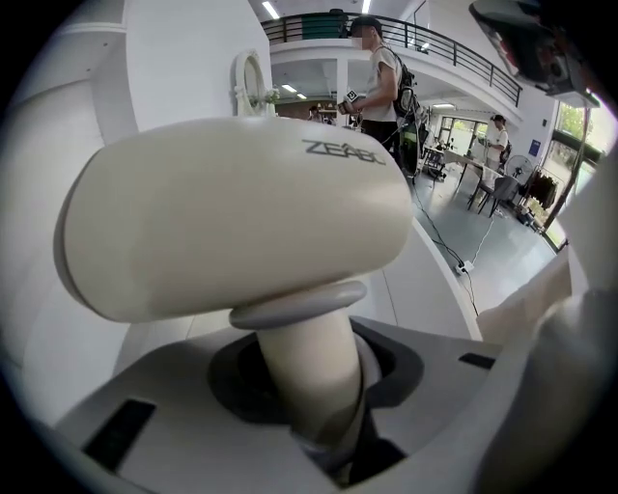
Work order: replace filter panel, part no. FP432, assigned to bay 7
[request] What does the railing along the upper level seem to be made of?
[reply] Dark metal
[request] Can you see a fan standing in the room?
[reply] Yes, in the background
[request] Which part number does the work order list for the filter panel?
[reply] FP432
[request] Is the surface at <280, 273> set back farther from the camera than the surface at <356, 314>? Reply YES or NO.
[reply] NO
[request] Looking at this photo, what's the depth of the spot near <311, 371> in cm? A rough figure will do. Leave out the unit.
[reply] 6
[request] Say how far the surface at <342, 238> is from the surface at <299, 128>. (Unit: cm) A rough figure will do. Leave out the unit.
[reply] 5
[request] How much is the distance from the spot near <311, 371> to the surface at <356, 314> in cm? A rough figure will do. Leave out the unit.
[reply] 13
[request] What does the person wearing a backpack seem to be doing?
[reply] Standing and holding a device
